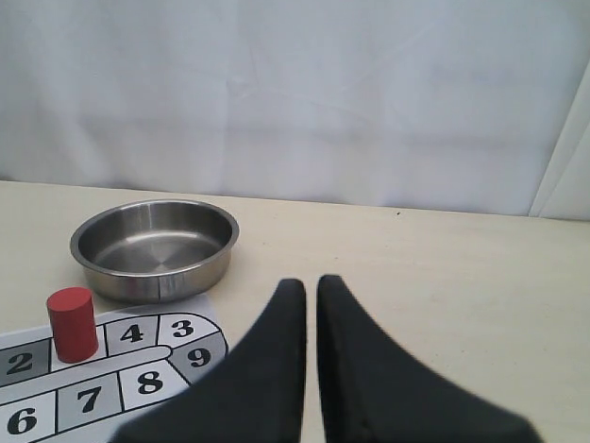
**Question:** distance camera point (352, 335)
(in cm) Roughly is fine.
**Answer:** Point (352, 335) sits about 9 cm away.

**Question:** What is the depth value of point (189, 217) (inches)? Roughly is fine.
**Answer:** Roughly 24 in.

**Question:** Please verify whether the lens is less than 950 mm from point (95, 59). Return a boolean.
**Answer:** True

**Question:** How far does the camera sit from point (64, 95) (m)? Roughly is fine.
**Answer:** Roughly 0.68 m from the viewpoint.

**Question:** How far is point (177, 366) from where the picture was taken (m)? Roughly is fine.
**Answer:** It's roughly 0.41 m from the lens.

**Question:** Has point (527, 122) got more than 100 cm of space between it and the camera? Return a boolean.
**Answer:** False

